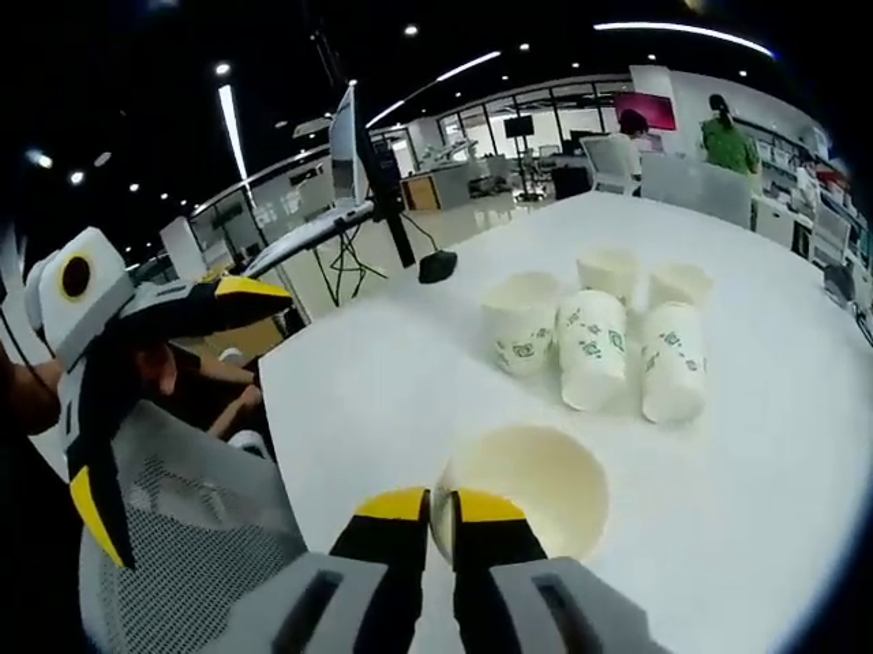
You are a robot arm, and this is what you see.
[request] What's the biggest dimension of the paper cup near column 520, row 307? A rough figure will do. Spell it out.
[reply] nine centimetres
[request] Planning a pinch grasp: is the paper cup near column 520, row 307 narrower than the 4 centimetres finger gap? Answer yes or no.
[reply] no
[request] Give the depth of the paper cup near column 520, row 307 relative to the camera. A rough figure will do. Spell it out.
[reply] twenty-two centimetres
